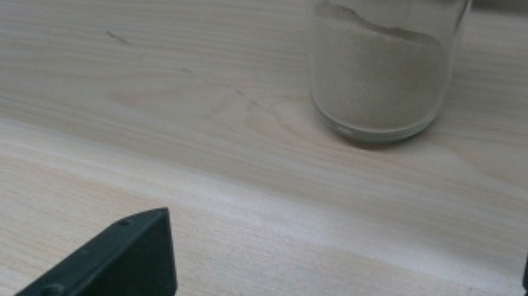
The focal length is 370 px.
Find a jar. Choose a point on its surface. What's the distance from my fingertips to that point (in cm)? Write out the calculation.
Where the fingertips would meet: pixel (342, 216), depth ≈ 11.2 cm
Jar: pixel (384, 36), depth ≈ 14.5 cm
Forward = object depth − fingertip depth = 14.5 − 11.2 = 3.3 cm
Right of the fingertips ≈ 1.9 cm
Down from the fingertips ≈ -7.0 cm
Straight-line distance = √(forward² + right² + down²) = √(3.3² + 1.9² + (-7.0)²) = 8.0 cm
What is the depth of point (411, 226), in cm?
16.0
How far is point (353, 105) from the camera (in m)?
0.172
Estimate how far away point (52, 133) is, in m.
0.201
